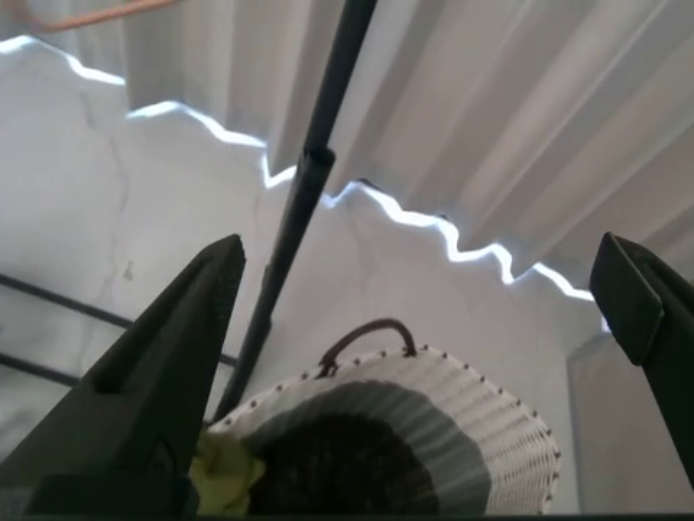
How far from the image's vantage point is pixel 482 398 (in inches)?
28.14

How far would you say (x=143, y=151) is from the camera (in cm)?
128.6

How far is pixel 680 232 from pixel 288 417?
112.2 cm

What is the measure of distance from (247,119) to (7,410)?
2.868 ft

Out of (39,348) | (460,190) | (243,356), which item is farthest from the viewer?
(460,190)

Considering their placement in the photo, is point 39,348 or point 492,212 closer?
point 39,348

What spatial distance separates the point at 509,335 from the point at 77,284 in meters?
1.101

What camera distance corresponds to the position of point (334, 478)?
960 millimetres

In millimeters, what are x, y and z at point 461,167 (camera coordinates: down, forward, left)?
(-254, 1251, -314)

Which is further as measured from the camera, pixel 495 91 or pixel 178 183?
pixel 178 183

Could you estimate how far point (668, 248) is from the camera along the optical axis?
1221 millimetres

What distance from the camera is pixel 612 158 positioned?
107.3 centimetres

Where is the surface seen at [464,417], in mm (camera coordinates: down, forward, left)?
(262, 767, -198)

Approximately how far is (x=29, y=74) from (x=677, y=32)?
1.549 meters

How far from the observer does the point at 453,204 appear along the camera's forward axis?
1.378 m

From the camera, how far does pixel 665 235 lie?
1.196 metres

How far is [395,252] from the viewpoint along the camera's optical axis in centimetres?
135.8

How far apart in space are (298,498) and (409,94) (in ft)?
3.034

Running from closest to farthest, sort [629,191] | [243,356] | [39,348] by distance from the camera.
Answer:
[243,356] → [39,348] → [629,191]

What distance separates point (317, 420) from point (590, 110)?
87.1 centimetres

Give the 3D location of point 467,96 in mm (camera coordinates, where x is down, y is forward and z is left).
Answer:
(-385, 1074, -284)

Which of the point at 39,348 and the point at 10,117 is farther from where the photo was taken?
the point at 10,117

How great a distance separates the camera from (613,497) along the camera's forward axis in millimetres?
1037
